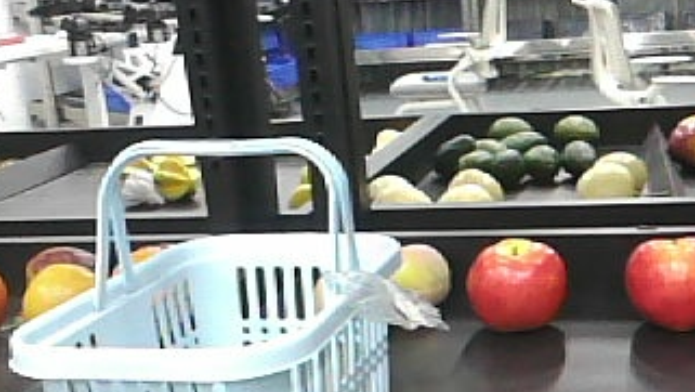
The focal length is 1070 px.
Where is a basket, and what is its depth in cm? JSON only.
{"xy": [219, 386], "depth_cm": 63.1}
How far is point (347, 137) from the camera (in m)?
1.217
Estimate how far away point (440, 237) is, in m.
1.173
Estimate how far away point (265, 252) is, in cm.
87.1
